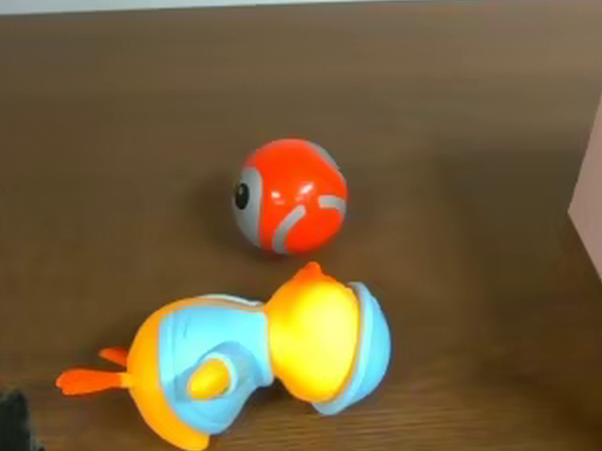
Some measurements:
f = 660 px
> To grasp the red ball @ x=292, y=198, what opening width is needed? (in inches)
2 inches
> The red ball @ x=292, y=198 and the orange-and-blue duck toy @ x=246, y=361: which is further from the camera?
the red ball
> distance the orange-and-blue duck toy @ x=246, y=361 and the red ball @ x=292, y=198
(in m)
0.09 meters
